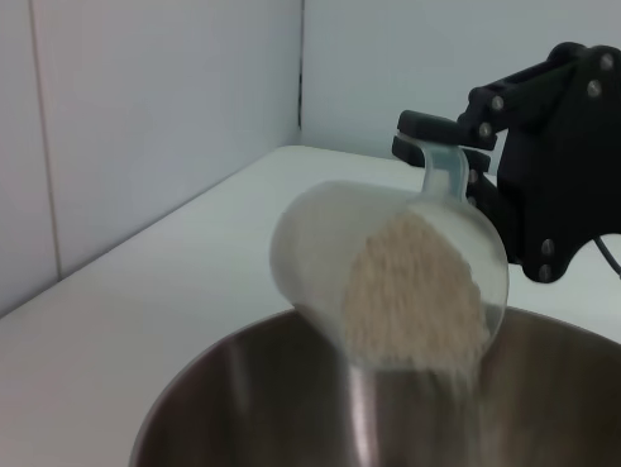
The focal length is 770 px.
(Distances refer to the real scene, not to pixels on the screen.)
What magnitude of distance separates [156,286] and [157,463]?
30.0 centimetres

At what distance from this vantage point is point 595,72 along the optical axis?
0.245 metres

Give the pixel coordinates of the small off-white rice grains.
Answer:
[416,289]

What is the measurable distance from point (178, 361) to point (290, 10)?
46.2cm

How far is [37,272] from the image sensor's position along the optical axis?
1.771 feet

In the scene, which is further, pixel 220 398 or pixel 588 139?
pixel 220 398

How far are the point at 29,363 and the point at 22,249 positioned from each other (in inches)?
3.55

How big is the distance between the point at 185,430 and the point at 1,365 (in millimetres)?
221

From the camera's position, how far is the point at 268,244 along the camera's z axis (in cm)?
62.2

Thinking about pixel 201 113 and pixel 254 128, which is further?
pixel 254 128

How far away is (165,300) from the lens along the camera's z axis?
53.7 cm

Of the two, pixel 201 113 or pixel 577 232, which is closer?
pixel 577 232

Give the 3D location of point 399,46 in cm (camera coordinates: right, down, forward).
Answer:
(9.2, -19.6, 80.3)

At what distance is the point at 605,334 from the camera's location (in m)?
0.507

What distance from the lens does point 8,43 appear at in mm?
474

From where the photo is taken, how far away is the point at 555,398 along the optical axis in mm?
339

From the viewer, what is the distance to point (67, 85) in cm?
52.8

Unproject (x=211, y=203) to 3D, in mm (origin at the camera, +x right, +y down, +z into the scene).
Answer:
(-89, -28, 700)
